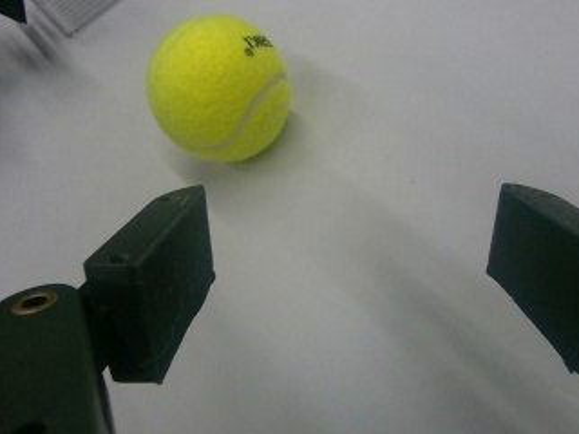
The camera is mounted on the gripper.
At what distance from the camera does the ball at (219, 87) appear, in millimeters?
161 millimeters
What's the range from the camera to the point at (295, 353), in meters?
0.148 meters
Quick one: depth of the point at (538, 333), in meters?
0.123 meters
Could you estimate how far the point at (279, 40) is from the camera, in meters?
0.249 meters
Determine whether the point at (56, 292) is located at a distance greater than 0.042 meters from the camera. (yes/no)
Yes
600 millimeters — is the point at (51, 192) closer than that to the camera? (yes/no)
Yes
